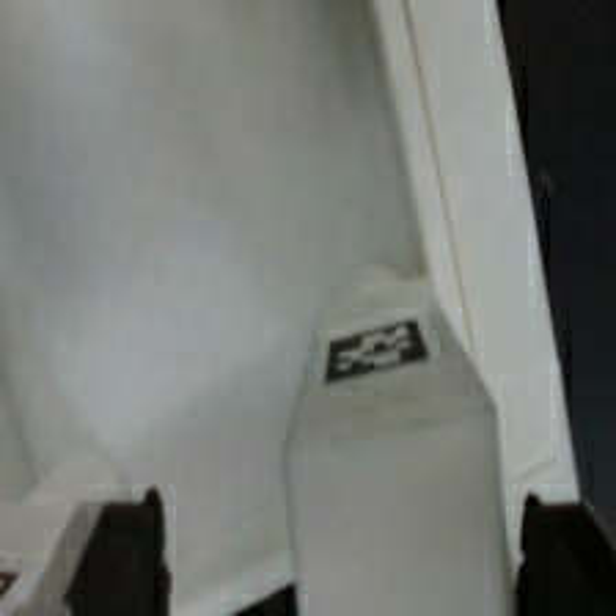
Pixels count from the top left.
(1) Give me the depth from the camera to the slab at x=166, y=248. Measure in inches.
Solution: about 6.1 in
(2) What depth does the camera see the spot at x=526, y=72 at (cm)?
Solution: about 13.7 cm
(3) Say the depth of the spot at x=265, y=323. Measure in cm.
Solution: about 15.5 cm
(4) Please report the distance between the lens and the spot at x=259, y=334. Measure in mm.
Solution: about 155 mm
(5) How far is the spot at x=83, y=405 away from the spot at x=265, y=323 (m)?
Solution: about 0.073 m
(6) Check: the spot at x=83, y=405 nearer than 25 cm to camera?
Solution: yes
